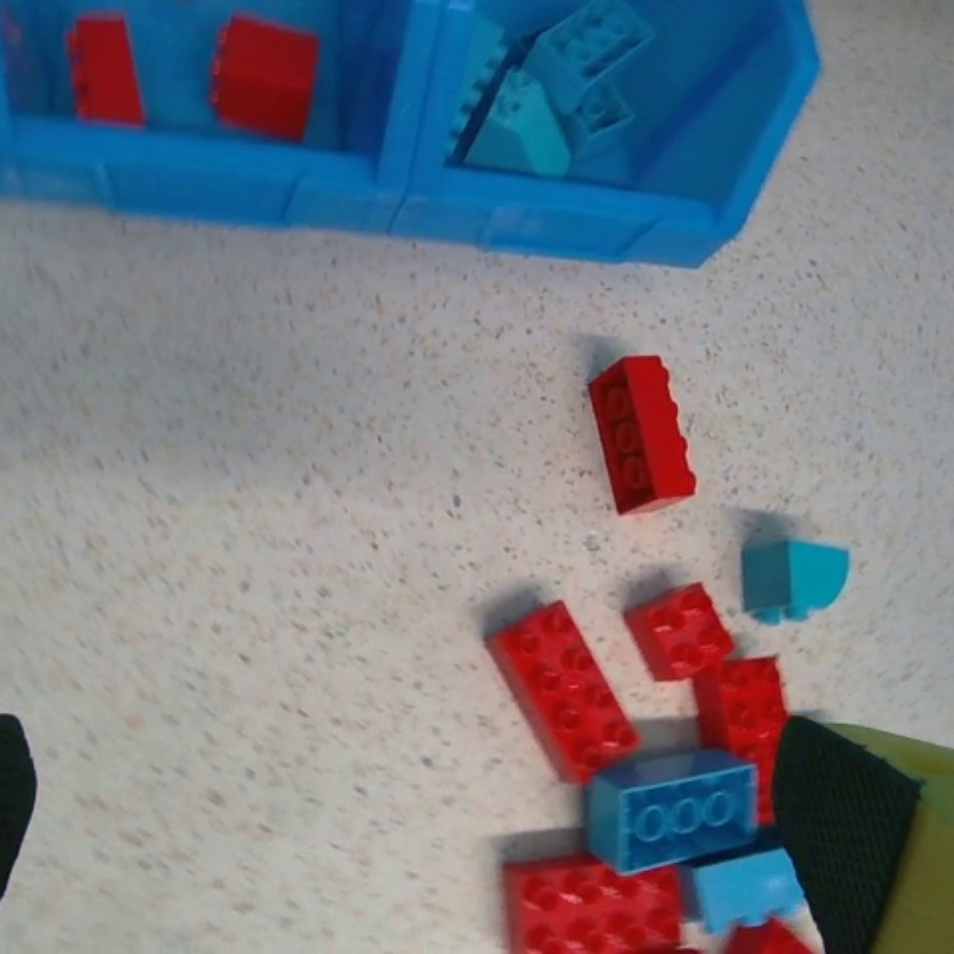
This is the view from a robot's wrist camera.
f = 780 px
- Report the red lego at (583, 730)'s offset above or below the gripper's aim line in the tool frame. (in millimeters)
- down 148 mm
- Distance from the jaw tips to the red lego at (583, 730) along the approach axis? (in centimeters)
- about 15.2 cm
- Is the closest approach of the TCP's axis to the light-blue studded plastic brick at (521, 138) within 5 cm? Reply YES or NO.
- NO
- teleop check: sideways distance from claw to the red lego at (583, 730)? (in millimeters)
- right 69 mm
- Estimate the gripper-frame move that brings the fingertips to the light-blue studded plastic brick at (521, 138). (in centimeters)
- right 5.1 cm, up 5.1 cm, forward 30.7 cm
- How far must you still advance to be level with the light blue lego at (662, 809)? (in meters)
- about 0.130 m
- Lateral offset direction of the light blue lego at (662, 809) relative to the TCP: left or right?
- right
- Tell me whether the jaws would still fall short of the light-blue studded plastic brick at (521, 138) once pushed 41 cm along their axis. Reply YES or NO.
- NO
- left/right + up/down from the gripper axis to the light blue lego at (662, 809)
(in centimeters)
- right 9.6 cm, down 16.4 cm
